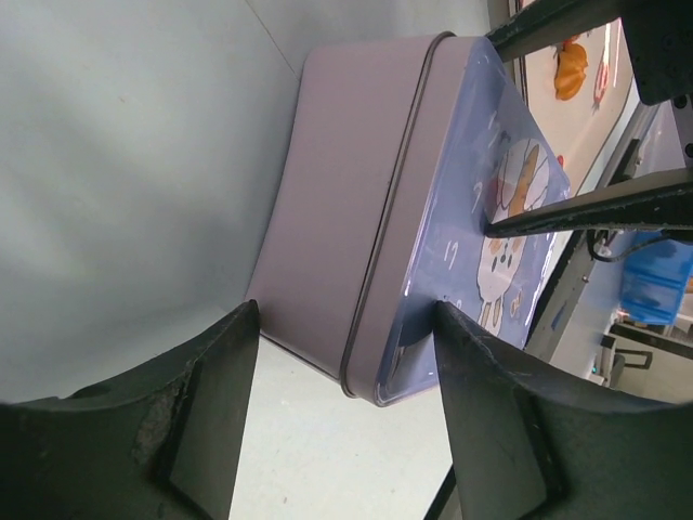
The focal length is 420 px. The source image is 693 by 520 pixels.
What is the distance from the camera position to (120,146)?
115 millimetres

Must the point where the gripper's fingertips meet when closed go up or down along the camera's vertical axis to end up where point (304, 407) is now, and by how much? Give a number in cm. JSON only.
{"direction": "down", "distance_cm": 5.3}

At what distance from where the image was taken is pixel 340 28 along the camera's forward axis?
0.532 ft

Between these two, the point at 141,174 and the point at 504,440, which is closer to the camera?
the point at 504,440

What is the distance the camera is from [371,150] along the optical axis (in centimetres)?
13.3

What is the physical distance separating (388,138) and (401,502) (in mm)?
302

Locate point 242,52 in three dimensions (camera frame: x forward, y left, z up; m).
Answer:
(0.135, 0.035, 0.068)

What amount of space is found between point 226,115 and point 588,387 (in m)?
0.125

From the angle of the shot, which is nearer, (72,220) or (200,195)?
(72,220)

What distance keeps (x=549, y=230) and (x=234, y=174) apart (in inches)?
4.59

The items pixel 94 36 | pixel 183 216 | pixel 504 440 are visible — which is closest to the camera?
pixel 504 440

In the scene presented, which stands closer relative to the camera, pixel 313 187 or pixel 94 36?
pixel 94 36

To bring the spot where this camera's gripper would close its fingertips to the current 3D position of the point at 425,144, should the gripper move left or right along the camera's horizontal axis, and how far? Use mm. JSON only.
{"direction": "right", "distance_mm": 24}

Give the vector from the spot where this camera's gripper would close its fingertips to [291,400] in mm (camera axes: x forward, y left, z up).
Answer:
(48, 25, -46)

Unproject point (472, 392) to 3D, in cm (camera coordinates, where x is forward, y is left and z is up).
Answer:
(10.1, -2.9, -3.1)

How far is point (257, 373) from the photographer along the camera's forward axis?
0.176 meters

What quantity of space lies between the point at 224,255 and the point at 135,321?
36 millimetres

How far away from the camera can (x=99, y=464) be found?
0.182 feet

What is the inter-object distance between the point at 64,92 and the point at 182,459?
3.59 inches

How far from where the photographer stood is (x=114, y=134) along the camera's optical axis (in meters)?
0.114

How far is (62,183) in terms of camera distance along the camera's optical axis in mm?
108

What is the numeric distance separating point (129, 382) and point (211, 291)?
7.0 centimetres

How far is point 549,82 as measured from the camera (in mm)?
327

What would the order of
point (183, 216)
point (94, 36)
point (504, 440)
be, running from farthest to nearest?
point (183, 216)
point (94, 36)
point (504, 440)

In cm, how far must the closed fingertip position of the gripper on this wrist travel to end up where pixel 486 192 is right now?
7.1

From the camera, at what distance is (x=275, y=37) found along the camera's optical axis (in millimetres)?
142

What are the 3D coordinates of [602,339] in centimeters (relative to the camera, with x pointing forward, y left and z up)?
(95.6, -57.5, -17.3)
